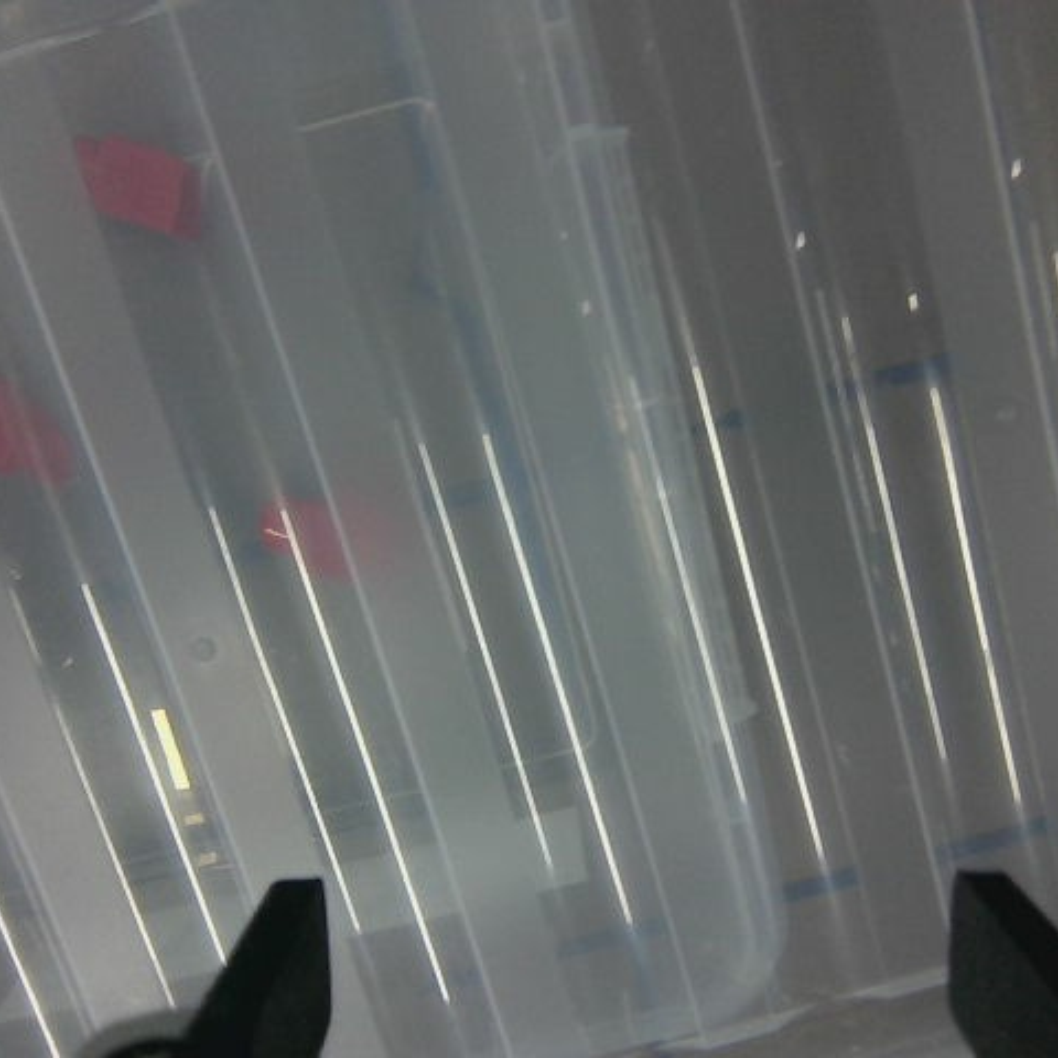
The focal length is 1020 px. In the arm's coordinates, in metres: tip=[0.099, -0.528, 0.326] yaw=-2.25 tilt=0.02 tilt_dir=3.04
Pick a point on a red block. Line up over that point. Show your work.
Red block: pixel (139, 186)
Going straight down, the gripper lands at: (593, 668)
Offset right in the image ≈ -0.124 m
Offset up in the image ≈ 0.140 m
Image right, in the arm's axes = (cos(yaw), sin(yaw)) = (cos(-2.25), sin(-2.25)) = (-0.628, -0.778)
Image up, in the arm's axes = (-sin(yaw), cos(yaw)) = (0.778, -0.628)
Move = offset right × image right + offset up × image up = -0.124 × (-0.628, -0.778) + 0.140 × (0.778, -0.628) = (0.187, 0.009) m
Target = tip + move = (0.099, -0.528) + (0.187, 0.009) = (0.286, -0.519) m
Distance to move = √(0.187² + 0.009²) = 0.187 m
Already lined up (within 0.02 m)? 0.187 ≥ 0.02, so no
